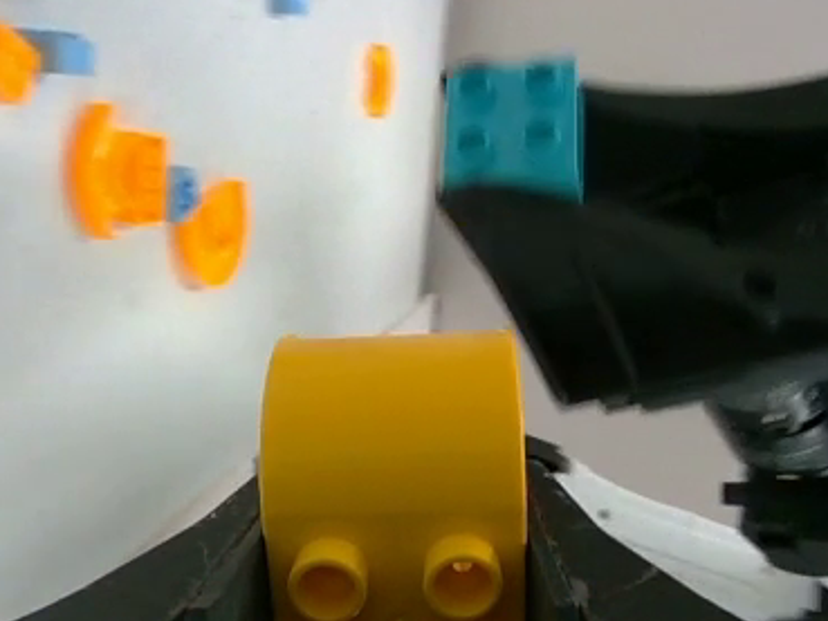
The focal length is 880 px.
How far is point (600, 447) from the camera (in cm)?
81.2
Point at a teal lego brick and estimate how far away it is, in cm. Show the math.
Pixel: (510, 117)
Edges: (445, 130), (582, 130)
Span in the image = 582 - 445 = 137 px
Physical span ≈ 3.4 cm
Distance = focal length * physical span / span in the image = 880 * 3.4 / 137 = 21.8 cm
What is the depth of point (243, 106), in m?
0.387
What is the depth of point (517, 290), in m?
0.229
